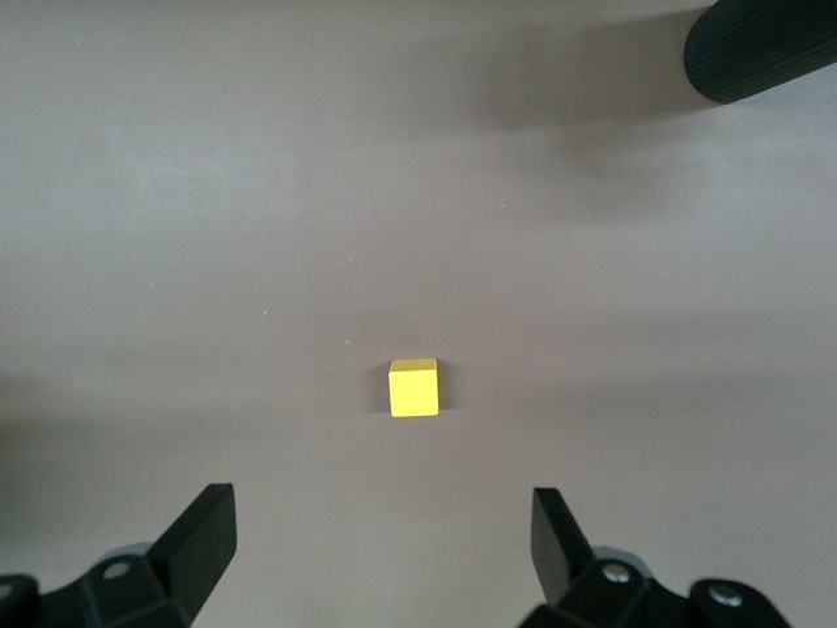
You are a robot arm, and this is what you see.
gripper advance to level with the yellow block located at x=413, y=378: 0.34 m
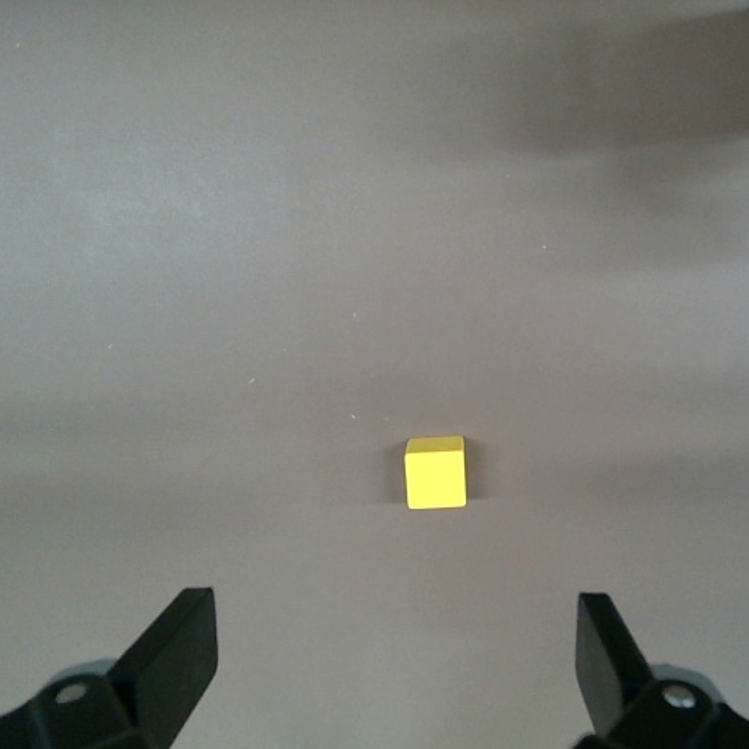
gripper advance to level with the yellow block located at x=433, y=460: 0.34 m
